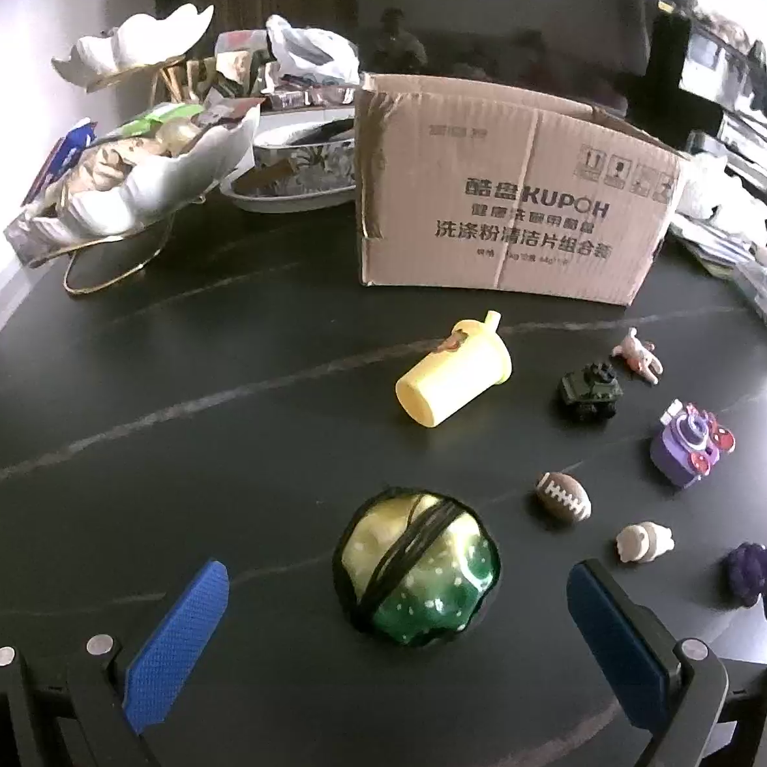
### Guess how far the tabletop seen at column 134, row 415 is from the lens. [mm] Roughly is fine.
219 mm

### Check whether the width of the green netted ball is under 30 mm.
no

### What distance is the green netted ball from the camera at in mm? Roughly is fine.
122 mm

